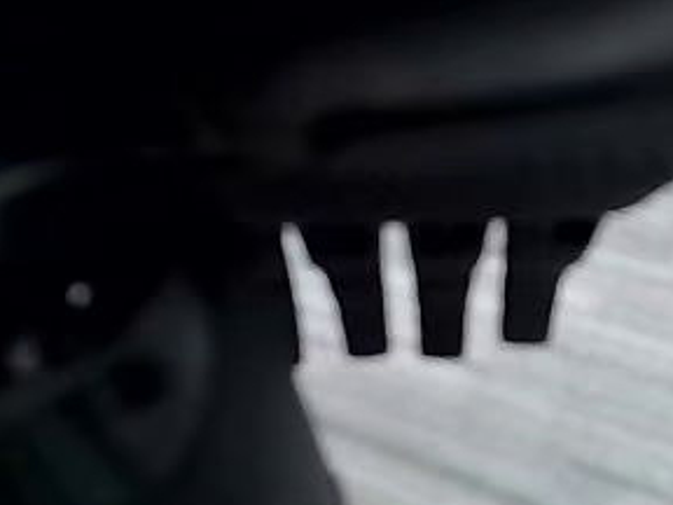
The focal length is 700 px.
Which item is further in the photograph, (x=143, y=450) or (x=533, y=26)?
(x=143, y=450)

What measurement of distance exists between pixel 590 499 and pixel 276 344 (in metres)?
0.518

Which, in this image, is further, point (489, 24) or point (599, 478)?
point (599, 478)

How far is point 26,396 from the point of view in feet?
0.217

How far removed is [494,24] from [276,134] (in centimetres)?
1.8

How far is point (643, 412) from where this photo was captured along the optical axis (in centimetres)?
53.3

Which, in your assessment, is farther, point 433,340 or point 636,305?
point 636,305

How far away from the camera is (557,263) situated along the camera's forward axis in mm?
99

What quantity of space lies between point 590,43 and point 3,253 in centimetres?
5.4

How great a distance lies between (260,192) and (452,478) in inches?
21.44

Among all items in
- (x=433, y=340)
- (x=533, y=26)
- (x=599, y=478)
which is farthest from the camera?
(x=599, y=478)

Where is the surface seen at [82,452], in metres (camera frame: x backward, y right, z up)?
(-0.068, -0.024, -0.019)

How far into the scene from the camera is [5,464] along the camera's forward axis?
0.222ft

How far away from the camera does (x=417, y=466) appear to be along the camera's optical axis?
1.896ft

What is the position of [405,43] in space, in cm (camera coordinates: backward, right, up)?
(-5.1, 0.5, 1.4)

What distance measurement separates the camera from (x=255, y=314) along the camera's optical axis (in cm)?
7.6

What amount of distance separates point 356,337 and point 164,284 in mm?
54

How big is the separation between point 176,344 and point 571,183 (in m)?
0.040

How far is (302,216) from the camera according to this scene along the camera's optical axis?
0.066 m

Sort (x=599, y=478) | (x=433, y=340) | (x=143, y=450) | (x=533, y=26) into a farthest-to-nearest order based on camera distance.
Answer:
(x=599, y=478)
(x=433, y=340)
(x=143, y=450)
(x=533, y=26)

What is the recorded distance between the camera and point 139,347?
0.068m

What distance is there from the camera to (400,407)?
0.608m

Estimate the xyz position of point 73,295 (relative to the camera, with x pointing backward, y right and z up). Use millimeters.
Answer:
(-69, -24, -4)
